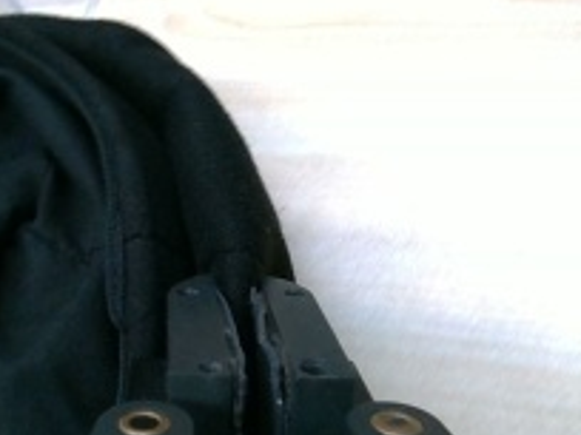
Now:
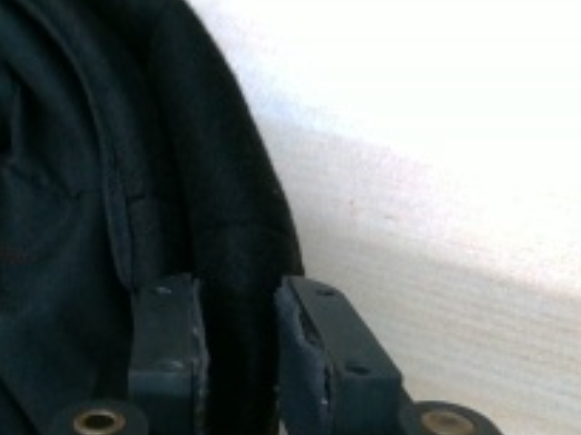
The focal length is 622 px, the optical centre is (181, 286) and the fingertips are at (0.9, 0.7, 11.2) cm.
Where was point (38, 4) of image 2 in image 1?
[67, 79]
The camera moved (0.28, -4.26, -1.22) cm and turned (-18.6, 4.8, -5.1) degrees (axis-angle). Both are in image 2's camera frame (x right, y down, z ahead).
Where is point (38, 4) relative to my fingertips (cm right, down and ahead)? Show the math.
In image 1: (67, 79)
Lens distortion: small
With the camera's turn undone = (67, 79) rotated by (18.6, -4.8, 5.1) degrees = (17, -205)
Parallax in y = -205 - 4 = -209 px
Pixels from centre = -205 - 286 = -491 px
Depth = (focal length · move down - pixels from centre · move ahead) / parallax = (622 · (-4.26) - (-491) · (-1.22)) / (-209) = (-2649.72 - 599.02) / (-209) = -3248.74 / (-209) = 15.5 cm
Right of the camera = (x - centre x) · depth / focal length = (38 - 181) · 15.5 / 622 = -3.6 cm
Down from the camera = (y - centre y) · depth / focal length = (4 - 286) · 15.5 / 622 = -7.0 cm
Offset = (right, down, depth) - fingertips = (-3.6, -7.0, 15.5) - (0.9, 0.7, 11.2) = (-4.5, -7.7, 4.3) cm
Between the fingers? no
